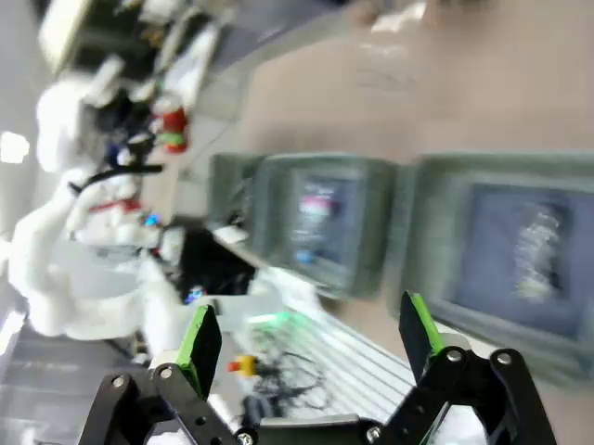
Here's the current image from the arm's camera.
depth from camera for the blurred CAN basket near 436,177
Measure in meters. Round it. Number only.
0.41
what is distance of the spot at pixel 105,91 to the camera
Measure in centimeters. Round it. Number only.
47
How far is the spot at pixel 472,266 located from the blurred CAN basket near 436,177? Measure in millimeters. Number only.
126
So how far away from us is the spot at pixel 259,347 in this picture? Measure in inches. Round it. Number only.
40
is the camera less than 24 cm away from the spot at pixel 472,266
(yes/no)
no
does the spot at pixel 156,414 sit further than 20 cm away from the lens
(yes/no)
no
